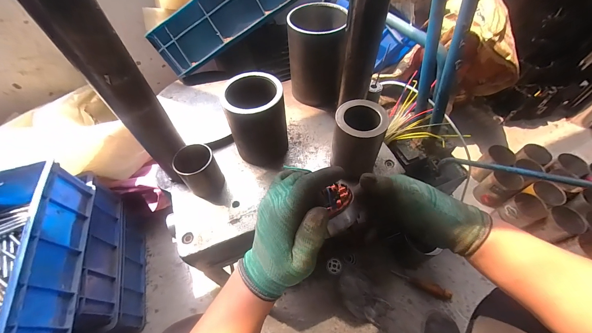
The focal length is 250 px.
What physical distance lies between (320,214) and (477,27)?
37.30 inches

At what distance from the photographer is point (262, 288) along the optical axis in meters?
0.273

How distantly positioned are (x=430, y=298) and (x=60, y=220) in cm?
102.4

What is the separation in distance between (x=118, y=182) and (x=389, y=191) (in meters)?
0.829

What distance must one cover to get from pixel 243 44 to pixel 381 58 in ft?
1.364

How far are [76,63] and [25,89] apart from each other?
790 millimetres

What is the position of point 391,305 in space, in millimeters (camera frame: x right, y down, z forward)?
(290, 422, 758)

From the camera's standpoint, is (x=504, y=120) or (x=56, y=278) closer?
(x=56, y=278)

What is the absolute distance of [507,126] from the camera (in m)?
1.148

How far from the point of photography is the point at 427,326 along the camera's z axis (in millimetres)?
705

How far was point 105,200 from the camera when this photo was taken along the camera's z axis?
779 mm

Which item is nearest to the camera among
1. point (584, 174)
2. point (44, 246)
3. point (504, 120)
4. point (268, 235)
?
point (268, 235)

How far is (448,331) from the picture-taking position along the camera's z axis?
2.216ft

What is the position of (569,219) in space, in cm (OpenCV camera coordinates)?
(87.4, 16.9, 79.8)

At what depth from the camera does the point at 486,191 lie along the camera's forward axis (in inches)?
35.83

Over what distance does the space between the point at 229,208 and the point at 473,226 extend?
38.7 centimetres

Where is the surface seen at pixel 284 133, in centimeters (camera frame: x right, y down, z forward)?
(-2.5, -7.0, 52.4)

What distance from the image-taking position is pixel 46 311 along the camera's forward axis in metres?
0.479

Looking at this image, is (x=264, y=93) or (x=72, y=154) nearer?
(x=264, y=93)

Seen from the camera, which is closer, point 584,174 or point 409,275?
point 409,275

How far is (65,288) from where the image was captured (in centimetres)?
53.6

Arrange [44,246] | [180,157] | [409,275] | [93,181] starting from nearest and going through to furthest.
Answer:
[180,157], [44,246], [93,181], [409,275]

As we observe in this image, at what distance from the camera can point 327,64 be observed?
542 mm
